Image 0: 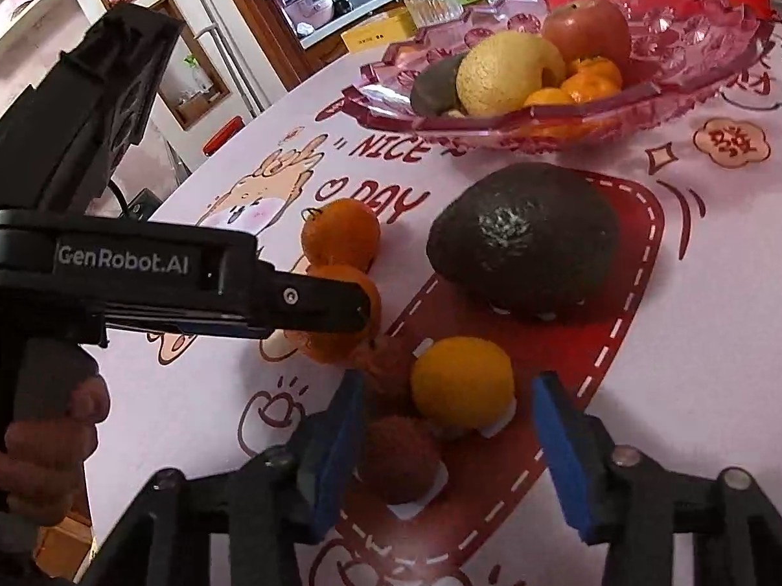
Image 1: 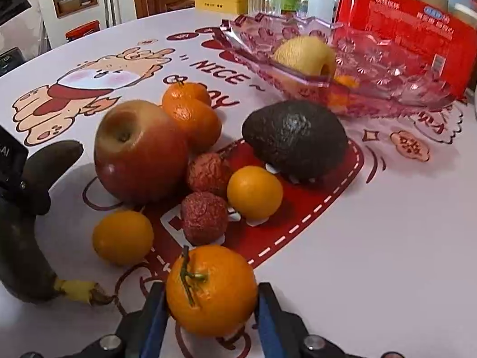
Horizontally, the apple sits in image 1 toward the left.
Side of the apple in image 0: right.
